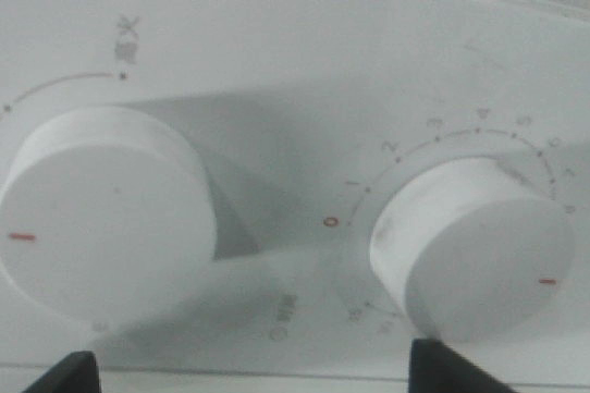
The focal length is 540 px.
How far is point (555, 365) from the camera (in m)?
0.157
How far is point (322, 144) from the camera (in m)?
0.107
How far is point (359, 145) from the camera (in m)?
0.108
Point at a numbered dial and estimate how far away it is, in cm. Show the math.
Position in the image: (472, 256)
Opposite edges: (398, 305), (538, 195)
Size in pixels = sqrt((538 - 398)^2 + (305 - 195)^2) = 178 px
Actual size: about 3.4 cm
Depth = focal length * actual size / size in pixels = 540 * 3.4 / 178 = 10.3 cm
